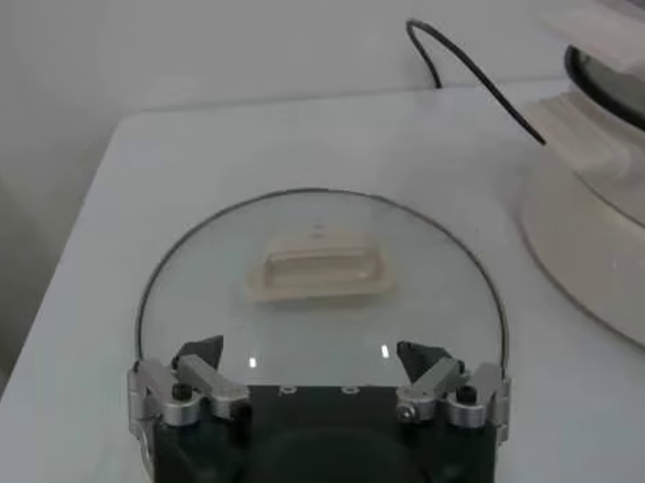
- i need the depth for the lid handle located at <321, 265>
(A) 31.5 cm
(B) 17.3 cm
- A
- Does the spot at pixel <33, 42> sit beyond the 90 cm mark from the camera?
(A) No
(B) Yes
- A
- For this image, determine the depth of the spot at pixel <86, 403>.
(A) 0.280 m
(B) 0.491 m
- A
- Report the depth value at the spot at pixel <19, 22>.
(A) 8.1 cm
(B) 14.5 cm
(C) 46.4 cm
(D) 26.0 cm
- C
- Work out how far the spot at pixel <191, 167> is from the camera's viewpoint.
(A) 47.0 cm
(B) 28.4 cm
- A
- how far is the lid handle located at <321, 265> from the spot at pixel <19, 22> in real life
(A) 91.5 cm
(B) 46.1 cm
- B
